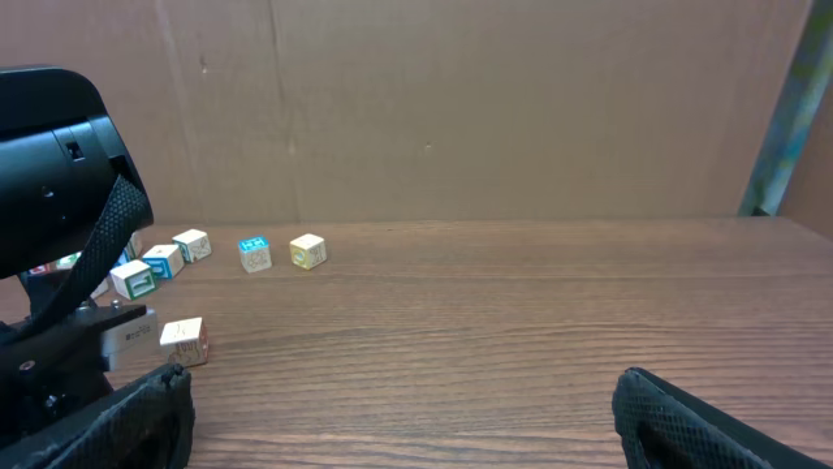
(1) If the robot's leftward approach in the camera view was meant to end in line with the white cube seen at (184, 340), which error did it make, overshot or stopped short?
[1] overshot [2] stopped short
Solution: [2]
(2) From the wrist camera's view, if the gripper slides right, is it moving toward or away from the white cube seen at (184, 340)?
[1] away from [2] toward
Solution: [1]
